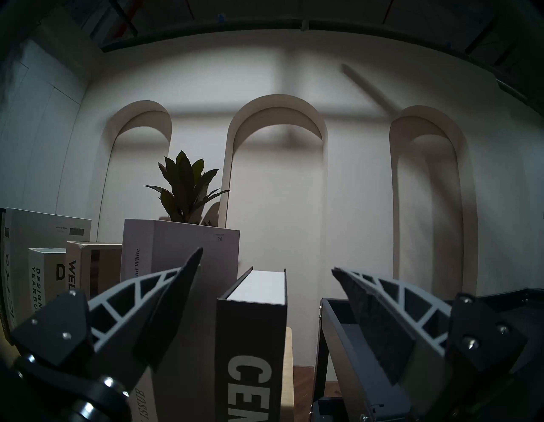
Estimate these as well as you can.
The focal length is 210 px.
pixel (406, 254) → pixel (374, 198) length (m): 0.57
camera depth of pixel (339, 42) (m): 1.70
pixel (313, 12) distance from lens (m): 2.92
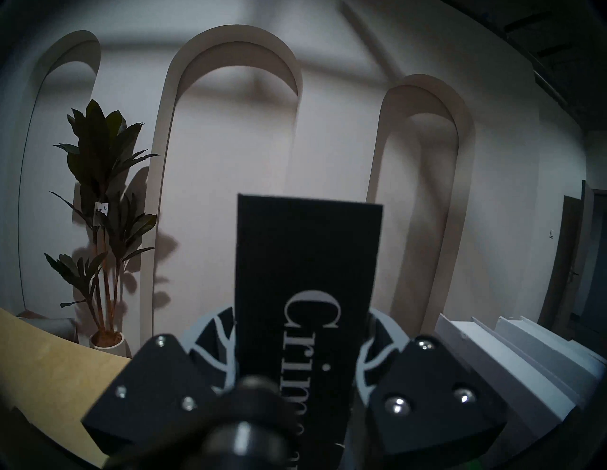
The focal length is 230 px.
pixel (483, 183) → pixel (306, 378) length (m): 2.00
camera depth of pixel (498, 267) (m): 1.61
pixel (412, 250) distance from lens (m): 1.70
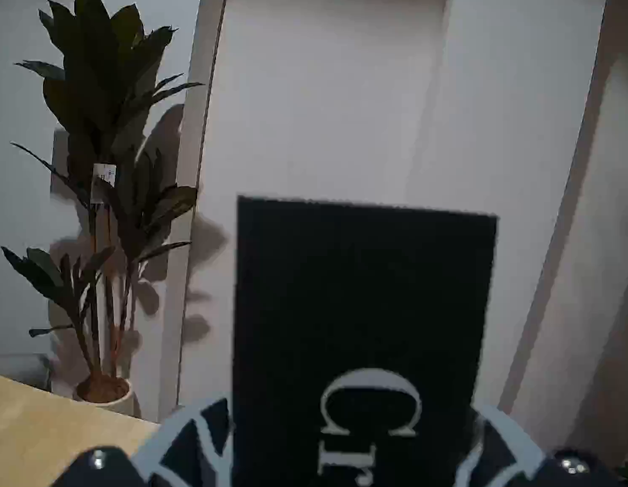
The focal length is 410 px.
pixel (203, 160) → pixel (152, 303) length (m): 0.57
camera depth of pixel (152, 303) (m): 1.52
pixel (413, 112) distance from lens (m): 1.46
